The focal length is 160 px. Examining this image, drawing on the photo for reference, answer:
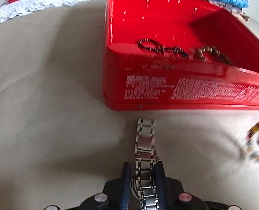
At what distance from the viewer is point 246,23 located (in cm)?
48.4

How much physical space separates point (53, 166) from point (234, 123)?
8.01 inches

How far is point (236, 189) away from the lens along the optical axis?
12.1 centimetres

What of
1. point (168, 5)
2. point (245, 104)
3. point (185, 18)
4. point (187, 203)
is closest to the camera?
point (187, 203)

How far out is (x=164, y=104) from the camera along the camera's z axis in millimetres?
159

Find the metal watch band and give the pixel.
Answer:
(146,166)

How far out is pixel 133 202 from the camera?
0.365 ft

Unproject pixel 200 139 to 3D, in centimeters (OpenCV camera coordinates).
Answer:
(7.2, 3.4, 15.1)

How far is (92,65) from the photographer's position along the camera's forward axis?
195mm

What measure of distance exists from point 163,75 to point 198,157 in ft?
0.277

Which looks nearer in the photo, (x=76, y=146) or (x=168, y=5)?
(x=76, y=146)

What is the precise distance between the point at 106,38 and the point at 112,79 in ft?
0.109

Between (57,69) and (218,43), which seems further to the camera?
(218,43)

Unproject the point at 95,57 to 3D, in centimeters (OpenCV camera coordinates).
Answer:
(-4.5, -6.3, 20.5)

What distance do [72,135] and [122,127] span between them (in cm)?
4.7

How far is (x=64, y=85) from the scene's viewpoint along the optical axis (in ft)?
0.568

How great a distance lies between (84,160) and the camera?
128 millimetres

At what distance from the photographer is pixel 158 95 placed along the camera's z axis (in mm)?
146
